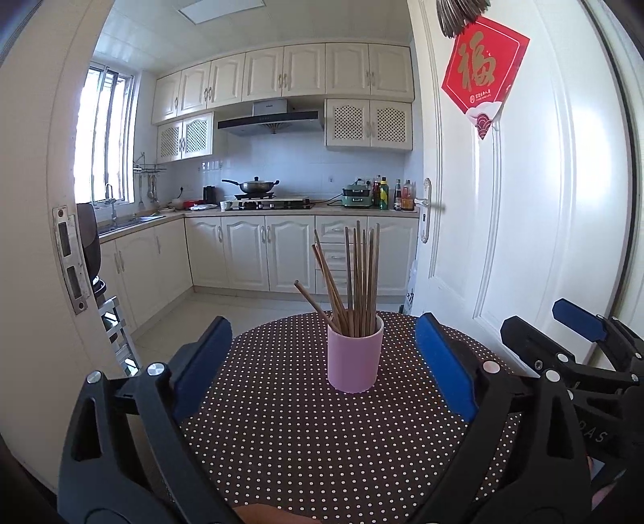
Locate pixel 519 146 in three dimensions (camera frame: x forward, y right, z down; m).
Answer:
(0.384, 0.424, -0.224)

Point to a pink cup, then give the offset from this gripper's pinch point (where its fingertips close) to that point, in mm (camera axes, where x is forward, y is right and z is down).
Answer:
(354, 358), offset (179, 40, 112)

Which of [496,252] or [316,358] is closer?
[316,358]

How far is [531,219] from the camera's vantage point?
378mm

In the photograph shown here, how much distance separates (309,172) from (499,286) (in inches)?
79.46

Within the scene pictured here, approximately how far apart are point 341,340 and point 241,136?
241.3cm

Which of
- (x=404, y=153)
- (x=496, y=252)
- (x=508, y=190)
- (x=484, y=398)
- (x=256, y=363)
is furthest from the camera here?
(x=404, y=153)

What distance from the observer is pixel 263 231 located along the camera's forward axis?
75.47 inches

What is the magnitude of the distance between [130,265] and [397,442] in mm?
1734

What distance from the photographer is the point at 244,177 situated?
2296mm

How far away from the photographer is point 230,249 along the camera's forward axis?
1.978m

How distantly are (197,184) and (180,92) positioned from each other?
101.7cm

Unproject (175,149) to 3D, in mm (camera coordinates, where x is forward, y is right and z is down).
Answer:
(2019, -1492, -995)

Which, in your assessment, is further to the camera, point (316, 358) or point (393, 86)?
point (393, 86)

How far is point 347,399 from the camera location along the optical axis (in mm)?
319

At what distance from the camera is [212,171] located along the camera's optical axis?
230.4 centimetres

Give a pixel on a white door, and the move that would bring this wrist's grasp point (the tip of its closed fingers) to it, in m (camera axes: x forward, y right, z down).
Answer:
(523,222), offset (0.275, 0.425, -0.092)

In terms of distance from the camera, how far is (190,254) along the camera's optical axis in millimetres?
2021

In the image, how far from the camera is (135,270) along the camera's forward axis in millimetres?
1322
